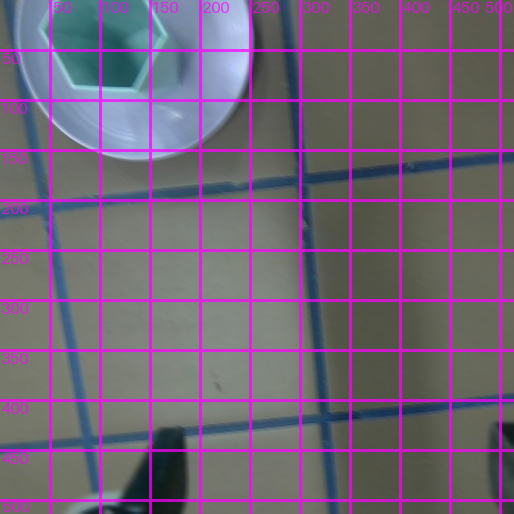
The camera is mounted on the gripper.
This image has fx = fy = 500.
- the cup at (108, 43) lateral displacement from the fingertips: Left 175 mm.
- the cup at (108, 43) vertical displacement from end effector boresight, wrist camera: Up 211 mm.
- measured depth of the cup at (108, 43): 426 mm.
